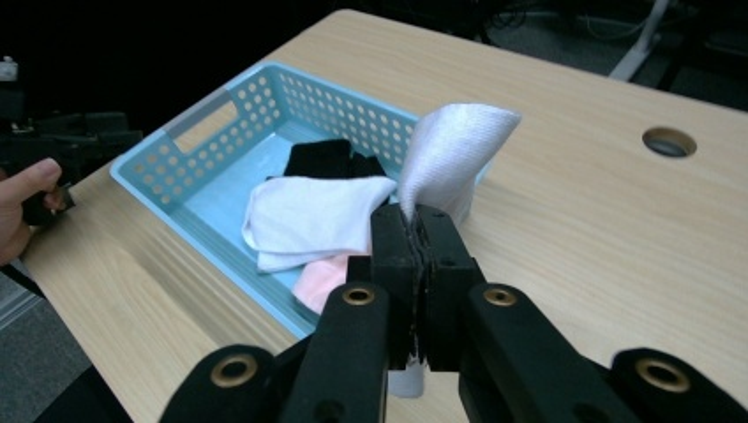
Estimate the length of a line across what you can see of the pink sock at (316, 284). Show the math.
Actual span ≈ 5.3 cm
Endpoints: (303, 303), (339, 253)
Span in the image = sqrt((339 - 303)^2 + (303 - 253)^2) = 62 px
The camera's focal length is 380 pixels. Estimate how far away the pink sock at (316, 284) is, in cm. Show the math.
Distance = focal length * actual span / span in the image = 380 * 5.3 / 62 = 32.5 cm
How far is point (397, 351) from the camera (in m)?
0.081
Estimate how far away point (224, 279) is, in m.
0.365
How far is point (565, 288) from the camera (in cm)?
32.0
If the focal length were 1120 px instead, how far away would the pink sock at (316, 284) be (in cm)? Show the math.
Distance = focal length * actual span / span in the image = 1120 * 5.3 / 62 = 95.7 cm
